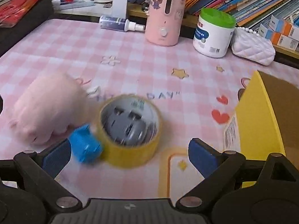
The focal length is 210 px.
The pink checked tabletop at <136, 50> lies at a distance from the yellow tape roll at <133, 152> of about 0.294 meters.
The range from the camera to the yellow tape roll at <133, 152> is 0.230 meters.
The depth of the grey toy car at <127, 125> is 0.243 meters.
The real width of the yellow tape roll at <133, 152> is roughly 0.077 meters.
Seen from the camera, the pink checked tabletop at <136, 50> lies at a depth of 0.476 meters.
